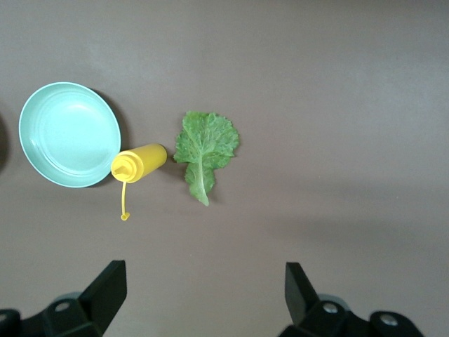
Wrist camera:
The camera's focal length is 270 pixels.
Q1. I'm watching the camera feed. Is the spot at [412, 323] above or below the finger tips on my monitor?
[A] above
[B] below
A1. B

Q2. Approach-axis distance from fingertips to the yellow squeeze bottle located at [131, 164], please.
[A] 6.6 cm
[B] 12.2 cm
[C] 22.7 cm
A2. C

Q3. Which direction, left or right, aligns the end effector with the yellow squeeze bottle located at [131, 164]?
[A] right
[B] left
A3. B

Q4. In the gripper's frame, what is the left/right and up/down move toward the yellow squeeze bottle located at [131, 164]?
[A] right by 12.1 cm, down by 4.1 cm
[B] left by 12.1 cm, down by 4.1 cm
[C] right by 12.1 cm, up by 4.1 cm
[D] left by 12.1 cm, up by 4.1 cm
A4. D

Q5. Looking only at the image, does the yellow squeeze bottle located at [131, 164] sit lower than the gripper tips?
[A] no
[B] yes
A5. A

